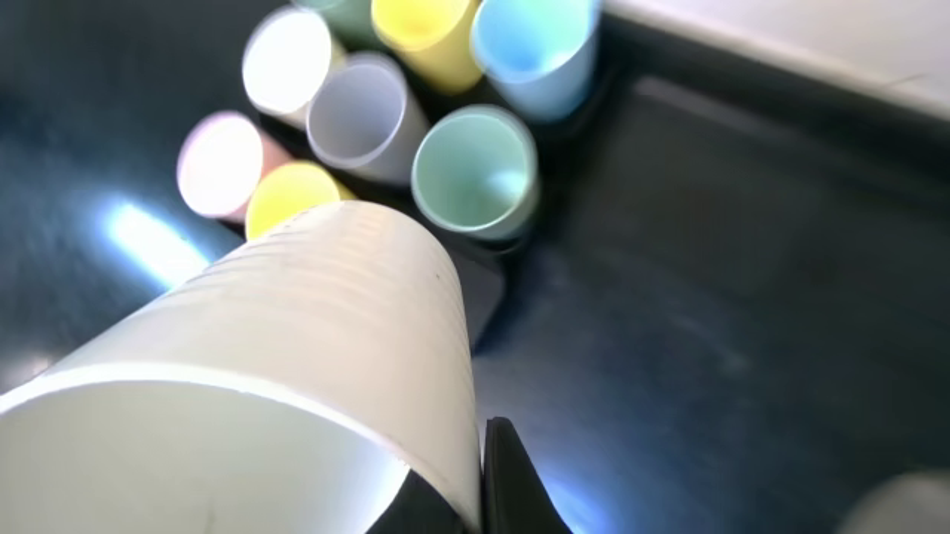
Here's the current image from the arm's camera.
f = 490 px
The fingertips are 0.25 m off the counter.
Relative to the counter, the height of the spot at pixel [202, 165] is 0.09 m.
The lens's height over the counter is 0.35 m.
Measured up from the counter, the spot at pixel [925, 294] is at 0.00 m.
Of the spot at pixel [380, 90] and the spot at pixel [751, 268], the spot at pixel [380, 90] is higher.
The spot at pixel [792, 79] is 0.04 m above the counter.
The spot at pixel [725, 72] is 0.03 m above the counter.
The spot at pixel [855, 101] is 0.04 m above the counter.
